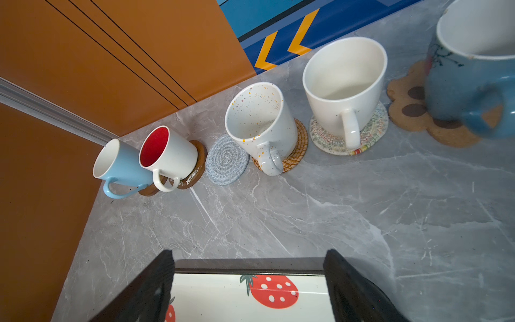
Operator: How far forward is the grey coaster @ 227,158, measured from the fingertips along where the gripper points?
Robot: About 262 mm along the axis.
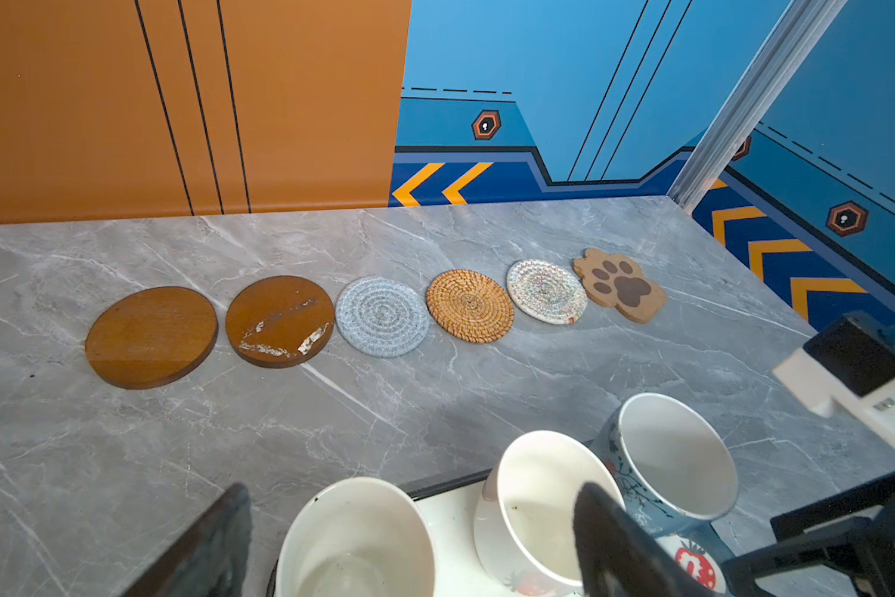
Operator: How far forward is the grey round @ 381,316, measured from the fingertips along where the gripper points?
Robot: About 323 mm along the axis.
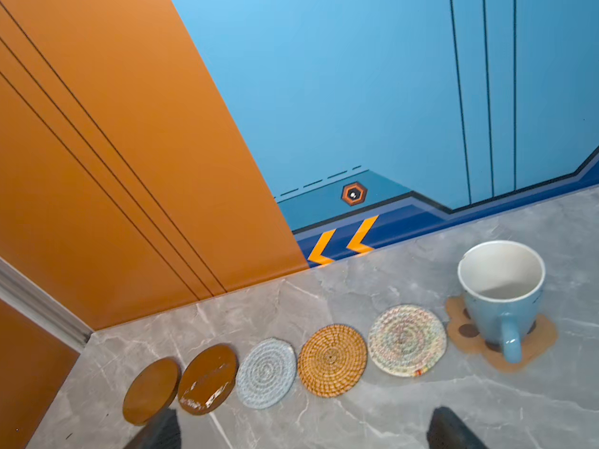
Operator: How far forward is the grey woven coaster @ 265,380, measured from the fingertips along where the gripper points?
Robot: About 287 mm along the axis.
